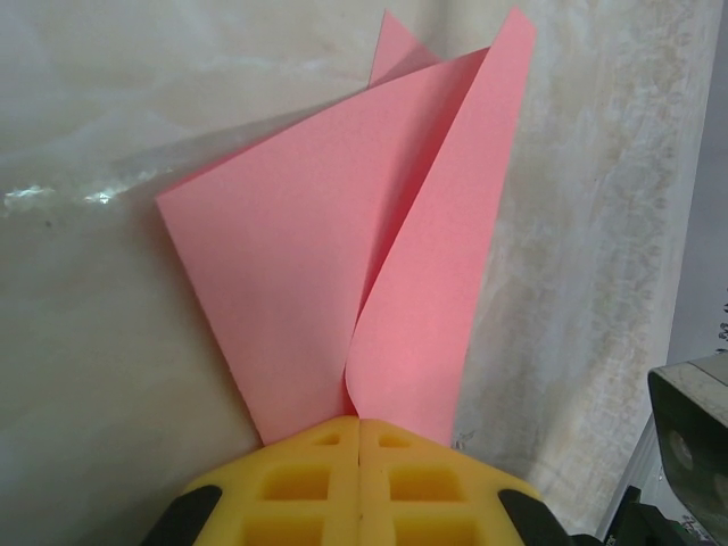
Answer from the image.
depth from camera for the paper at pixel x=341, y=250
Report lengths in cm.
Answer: 8.1 centimeters
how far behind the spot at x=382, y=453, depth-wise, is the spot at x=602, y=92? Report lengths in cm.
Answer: 11.1 centimeters
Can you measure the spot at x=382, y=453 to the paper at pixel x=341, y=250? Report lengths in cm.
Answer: 3.6 centimeters
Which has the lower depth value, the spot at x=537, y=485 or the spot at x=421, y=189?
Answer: The spot at x=421, y=189
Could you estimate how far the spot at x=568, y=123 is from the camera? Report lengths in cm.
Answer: 16.2 centimeters
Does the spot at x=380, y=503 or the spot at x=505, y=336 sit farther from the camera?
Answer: The spot at x=505, y=336
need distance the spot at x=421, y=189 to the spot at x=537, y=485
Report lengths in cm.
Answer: 17.6 centimeters
